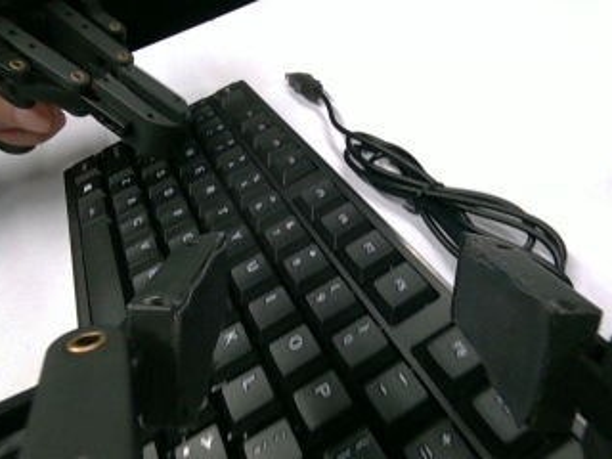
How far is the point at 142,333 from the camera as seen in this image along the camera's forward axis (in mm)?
66

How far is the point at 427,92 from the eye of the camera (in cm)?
24.7

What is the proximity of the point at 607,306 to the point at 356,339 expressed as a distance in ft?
0.282

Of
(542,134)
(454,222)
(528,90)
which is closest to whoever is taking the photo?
(454,222)

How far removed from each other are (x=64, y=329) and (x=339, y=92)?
205 mm

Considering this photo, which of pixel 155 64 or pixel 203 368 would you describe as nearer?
pixel 203 368

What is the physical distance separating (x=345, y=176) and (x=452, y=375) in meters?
0.122

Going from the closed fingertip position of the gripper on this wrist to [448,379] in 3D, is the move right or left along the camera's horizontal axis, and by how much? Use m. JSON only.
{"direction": "right", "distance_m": 0.032}

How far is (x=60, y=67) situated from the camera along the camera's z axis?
181 mm

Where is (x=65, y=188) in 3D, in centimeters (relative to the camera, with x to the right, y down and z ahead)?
(-14.2, -2.4, 24.2)

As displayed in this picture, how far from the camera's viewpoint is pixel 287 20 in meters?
0.370

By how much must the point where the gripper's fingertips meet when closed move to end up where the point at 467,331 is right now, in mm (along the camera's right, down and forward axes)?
(28, 14, -22)

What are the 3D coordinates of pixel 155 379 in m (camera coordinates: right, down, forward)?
(-0.025, 0.024, 0.067)

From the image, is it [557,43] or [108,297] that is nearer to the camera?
[108,297]

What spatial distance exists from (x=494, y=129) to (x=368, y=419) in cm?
16.2

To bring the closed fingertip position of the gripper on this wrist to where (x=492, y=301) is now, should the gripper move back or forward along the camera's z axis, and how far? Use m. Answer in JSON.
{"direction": "back", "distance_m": 0.031}

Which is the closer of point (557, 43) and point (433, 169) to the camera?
point (433, 169)

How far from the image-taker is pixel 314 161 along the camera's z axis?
0.650ft

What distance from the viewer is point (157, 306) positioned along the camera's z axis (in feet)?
0.214

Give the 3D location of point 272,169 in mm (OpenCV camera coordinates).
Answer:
(-16, -29, 199)

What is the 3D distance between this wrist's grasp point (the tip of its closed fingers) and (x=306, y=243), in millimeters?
52

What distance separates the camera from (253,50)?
0.342 metres

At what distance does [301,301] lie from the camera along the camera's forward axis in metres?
0.147

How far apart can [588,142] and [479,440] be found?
15.3 cm

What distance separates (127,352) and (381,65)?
0.870 feet

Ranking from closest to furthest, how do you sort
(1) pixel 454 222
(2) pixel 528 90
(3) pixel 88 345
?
(3) pixel 88 345 < (1) pixel 454 222 < (2) pixel 528 90

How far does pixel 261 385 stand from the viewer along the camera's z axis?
0.418ft
